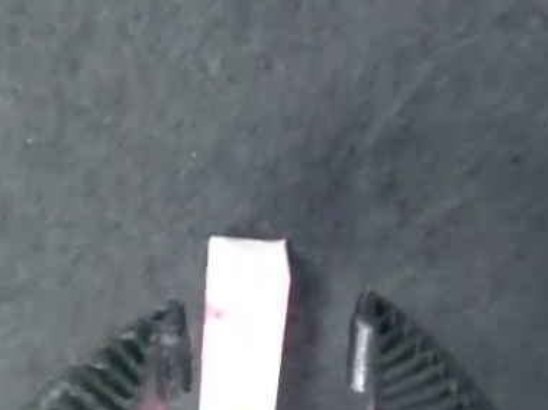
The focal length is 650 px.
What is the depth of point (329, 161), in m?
0.135
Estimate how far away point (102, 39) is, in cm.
12.5
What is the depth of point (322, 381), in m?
0.155
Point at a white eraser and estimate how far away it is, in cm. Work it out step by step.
Position in the image: (239, 367)
Edge pixels: (202, 366), (278, 371)
Apparent size = sqrt((278 - 202)^2 + (371 - 366)^2) = 76 px
Real size: about 1.5 cm
Distance from the camera = focal length * real size / apparent size = 650 * 1.5 / 76 = 12.8 cm
